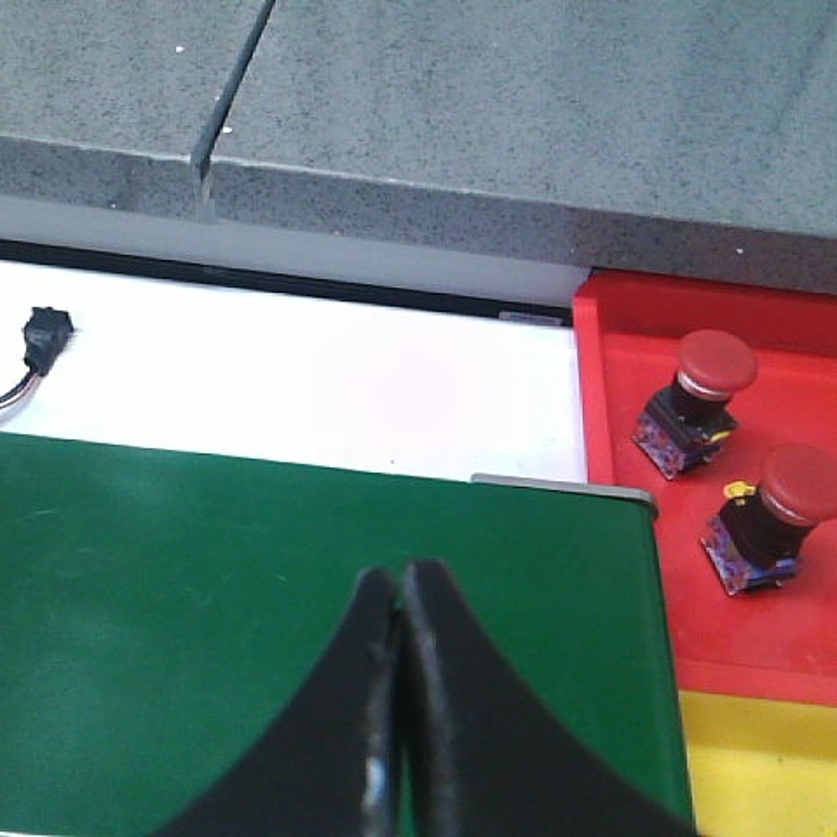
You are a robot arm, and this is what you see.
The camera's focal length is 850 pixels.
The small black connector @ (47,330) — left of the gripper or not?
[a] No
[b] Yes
b
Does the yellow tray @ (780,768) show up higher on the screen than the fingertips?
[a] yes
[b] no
b
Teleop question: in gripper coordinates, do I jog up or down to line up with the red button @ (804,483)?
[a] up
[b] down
b
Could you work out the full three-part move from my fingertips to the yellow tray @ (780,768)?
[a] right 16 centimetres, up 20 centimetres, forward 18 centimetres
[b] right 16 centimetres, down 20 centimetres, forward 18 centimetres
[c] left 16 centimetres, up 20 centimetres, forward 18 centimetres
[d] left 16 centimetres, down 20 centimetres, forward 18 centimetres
b
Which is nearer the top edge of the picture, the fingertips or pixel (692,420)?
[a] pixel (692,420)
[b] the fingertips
a
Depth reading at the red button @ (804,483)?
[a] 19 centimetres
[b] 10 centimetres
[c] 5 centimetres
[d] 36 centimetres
d
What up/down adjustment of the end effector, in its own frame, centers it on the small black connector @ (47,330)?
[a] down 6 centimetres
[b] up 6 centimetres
a
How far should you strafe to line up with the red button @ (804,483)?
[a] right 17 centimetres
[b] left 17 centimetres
a
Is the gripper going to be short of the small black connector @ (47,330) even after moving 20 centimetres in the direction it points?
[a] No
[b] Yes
b
